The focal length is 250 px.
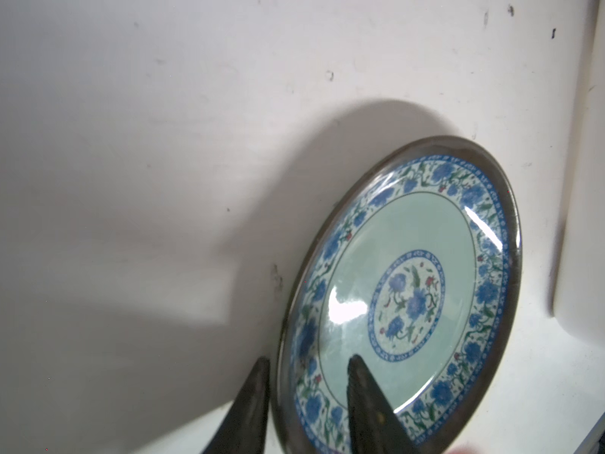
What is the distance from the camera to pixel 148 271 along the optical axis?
0.075m

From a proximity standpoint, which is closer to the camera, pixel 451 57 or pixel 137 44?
pixel 137 44

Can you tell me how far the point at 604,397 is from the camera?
397 millimetres

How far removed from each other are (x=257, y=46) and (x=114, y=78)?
0.126 feet

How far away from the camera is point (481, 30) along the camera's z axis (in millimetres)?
121

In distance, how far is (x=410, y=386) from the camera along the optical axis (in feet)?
0.447

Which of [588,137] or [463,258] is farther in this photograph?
[588,137]

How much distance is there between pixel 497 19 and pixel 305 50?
116 millimetres

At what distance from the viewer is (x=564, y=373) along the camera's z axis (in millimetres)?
281

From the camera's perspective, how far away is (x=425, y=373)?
0.141 m

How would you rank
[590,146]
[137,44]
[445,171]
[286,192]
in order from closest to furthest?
1. [137,44]
2. [286,192]
3. [445,171]
4. [590,146]

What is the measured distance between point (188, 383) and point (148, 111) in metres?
0.080

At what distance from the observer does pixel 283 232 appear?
92 millimetres

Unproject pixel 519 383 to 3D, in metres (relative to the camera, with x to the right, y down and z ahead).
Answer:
(0.190, 0.128, 0.221)

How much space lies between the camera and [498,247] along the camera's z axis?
0.141m

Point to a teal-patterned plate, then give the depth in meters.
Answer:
(406, 299), 0.123 meters

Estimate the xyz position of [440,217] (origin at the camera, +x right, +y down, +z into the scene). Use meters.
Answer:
(0.066, -0.004, 0.121)

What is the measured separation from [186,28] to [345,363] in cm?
12.3
